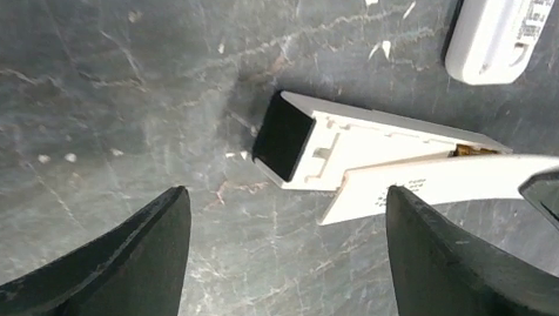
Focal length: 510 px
Depth-wise, of the surface at 352,114 and the thin white battery cover @ 444,181, the nearer is the surface at 352,114.
The vector from the surface at 443,142 to the thin white battery cover @ 444,181 has a length of 1.9 cm.
As for the surface at 473,88 and the surface at 258,166, the farther away is the surface at 473,88.
Weighing the surface at 463,195 against the surface at 201,141 for camera distance, the nearer is the surface at 201,141.
Comparing the surface at 443,142 with the surface at 277,101, the object at greater depth is the surface at 443,142.
